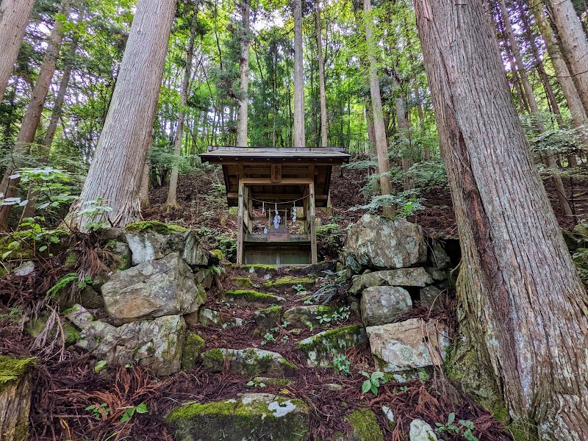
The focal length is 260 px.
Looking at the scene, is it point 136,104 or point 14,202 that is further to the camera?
point 136,104

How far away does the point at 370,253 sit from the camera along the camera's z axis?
3.24 meters

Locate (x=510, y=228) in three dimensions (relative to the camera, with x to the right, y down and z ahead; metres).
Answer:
(1.72, 0.07, 2.03)

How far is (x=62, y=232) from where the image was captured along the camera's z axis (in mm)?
2611

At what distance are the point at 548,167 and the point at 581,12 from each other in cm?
600

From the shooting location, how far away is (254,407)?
196 centimetres

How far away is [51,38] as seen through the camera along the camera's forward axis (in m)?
7.48

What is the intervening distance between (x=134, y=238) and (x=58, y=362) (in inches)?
48.1

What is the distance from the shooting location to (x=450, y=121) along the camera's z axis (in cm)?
240

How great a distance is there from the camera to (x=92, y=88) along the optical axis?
28.5ft

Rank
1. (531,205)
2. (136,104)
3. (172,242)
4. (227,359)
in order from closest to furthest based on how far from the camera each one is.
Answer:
(531,205)
(227,359)
(172,242)
(136,104)

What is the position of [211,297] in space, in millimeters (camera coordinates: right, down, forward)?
(-1151, 1069, 3557)

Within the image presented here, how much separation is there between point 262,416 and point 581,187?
12.4m

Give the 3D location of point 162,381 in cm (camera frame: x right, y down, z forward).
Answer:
(-112, 137, 216)

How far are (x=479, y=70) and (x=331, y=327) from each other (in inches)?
121

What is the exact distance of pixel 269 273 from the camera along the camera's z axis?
5184 mm

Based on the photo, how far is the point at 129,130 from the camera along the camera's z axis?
3615mm

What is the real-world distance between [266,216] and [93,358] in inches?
313

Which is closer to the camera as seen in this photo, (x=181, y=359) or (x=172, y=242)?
(x=181, y=359)

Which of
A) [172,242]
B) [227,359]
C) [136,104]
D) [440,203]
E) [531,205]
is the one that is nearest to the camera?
[531,205]

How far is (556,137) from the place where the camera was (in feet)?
13.3

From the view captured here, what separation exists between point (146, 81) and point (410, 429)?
522 centimetres

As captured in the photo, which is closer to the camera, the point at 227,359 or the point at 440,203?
the point at 227,359
